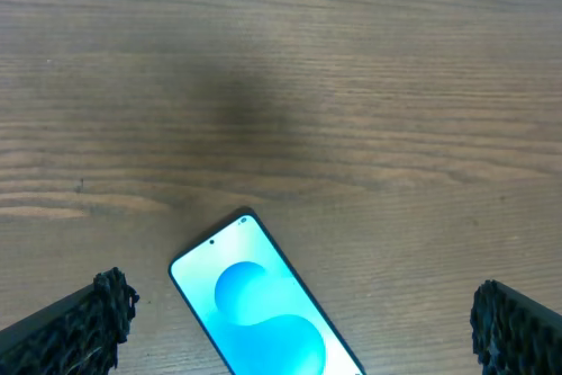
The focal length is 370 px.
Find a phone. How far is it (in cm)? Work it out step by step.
Pixel: (274, 337)
Edges: (217, 350), (306, 288)
Span in pixels = √((306 - 217)² + (350 - 288)²) = 108 px
Real span ≈ 7.4 cm
Depth = focal length × real span / span in pixels = 370 × 7.4 / 108 = 25.4 cm
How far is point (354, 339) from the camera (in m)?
0.274
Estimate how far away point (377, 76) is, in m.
0.350
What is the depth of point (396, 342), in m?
0.278
